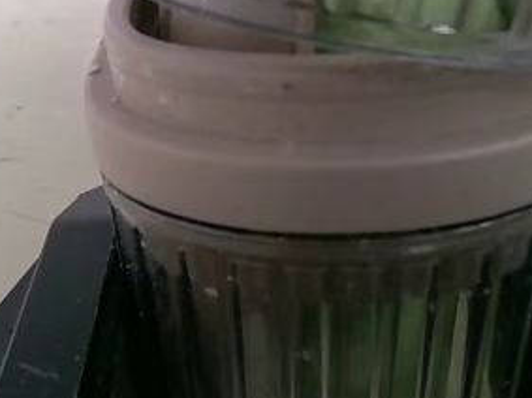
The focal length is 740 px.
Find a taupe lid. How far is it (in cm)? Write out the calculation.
Pixel: (269, 143)
Edges: (322, 234), (354, 57)
Apparent span = sqrt((354 - 322)^2 + (234 - 57)^2) = 180 px
Real span: about 1.4 cm
Distance from the camera = focal length * real span / apparent span = 740 * 1.4 / 180 = 5.8 cm
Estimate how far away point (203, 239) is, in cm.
6.1
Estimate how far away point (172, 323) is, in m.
0.07
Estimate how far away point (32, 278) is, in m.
0.07
